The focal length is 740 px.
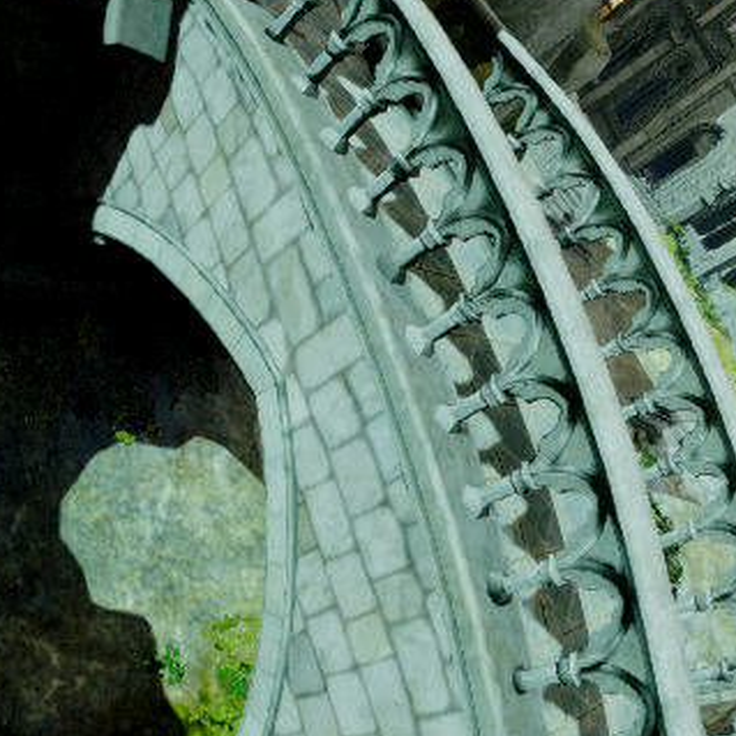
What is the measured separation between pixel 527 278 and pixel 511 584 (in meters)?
2.19

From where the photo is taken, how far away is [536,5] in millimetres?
14614

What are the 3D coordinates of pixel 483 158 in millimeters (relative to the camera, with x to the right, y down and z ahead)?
(776, -1449, 5820)

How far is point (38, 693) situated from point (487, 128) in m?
8.49

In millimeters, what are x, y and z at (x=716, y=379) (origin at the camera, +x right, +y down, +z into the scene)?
(3211, 197, 7573)

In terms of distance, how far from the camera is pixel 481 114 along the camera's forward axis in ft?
19.2

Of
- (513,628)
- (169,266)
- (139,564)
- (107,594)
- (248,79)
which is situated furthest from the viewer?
(139,564)

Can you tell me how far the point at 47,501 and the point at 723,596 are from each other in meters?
8.78

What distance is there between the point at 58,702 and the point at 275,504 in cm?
517

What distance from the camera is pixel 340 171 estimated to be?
21.8 feet

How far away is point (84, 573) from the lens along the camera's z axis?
1030cm

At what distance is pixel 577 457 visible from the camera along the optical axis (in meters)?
5.23

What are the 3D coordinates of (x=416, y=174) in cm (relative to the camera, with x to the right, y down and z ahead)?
(33, -148, 634)

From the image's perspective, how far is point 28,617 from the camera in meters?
9.39

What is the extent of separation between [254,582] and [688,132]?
3598 cm

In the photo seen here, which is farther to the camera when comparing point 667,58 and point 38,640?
point 667,58

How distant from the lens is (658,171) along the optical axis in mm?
46180

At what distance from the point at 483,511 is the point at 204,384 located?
9.24m

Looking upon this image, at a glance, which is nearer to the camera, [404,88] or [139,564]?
[404,88]

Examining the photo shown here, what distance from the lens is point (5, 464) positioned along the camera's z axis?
398 inches

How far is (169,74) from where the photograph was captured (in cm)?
797

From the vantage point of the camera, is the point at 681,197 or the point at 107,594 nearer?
the point at 107,594

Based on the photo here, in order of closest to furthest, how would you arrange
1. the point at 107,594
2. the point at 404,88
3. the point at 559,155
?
the point at 404,88, the point at 559,155, the point at 107,594
